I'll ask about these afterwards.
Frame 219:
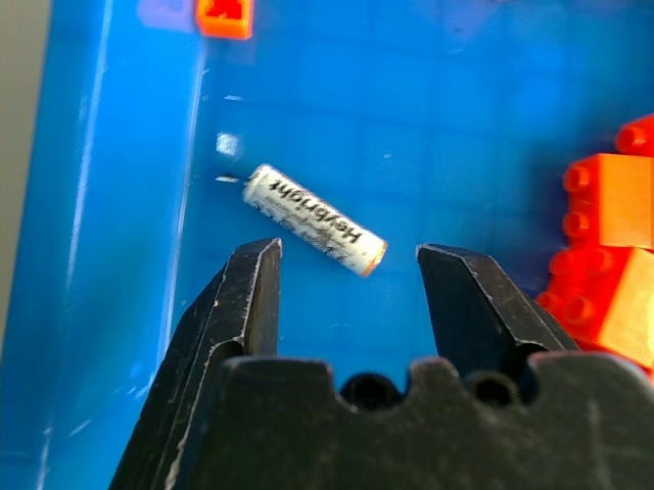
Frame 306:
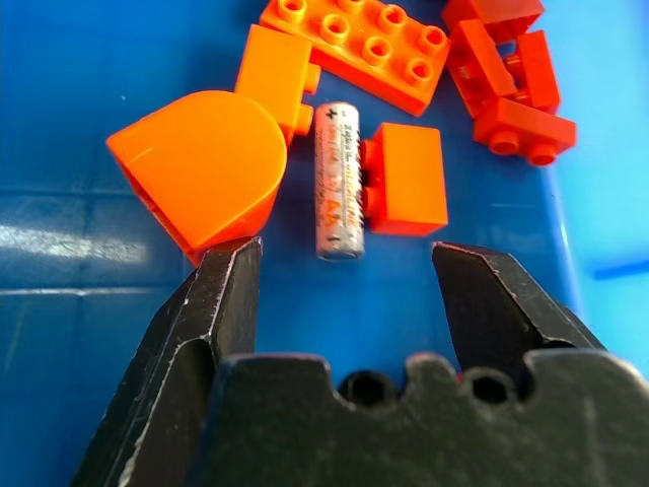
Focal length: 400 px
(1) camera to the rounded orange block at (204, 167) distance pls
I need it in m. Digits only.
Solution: 0.092
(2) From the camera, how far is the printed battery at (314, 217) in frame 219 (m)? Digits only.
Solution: 0.135
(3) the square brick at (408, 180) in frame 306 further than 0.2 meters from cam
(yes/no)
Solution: No
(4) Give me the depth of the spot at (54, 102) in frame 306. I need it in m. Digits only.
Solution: 0.120
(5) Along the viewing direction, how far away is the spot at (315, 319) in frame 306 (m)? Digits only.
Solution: 0.122
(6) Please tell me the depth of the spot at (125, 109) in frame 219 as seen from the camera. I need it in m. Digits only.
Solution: 0.092
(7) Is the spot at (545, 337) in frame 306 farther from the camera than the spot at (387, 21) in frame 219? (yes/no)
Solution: No
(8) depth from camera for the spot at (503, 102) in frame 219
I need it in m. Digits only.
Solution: 0.158
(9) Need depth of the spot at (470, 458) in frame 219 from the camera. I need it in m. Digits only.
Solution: 0.050
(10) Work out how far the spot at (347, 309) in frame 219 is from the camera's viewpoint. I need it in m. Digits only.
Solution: 0.146
